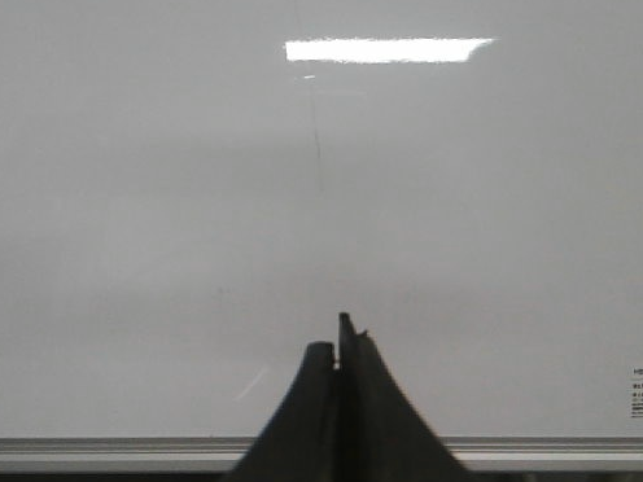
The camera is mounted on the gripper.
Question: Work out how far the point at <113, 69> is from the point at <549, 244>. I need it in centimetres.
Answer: about 21.8 cm

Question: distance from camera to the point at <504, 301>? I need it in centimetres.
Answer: about 30.8 cm

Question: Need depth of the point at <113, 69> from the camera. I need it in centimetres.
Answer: about 29.2 cm

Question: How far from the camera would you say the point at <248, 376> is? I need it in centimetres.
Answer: about 32.3 cm

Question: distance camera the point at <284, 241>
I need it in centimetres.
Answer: about 30.6 cm

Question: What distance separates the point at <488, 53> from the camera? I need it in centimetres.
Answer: about 28.3 cm

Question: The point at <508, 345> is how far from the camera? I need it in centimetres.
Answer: about 31.3 cm

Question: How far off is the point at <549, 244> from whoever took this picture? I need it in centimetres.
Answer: about 30.1 cm

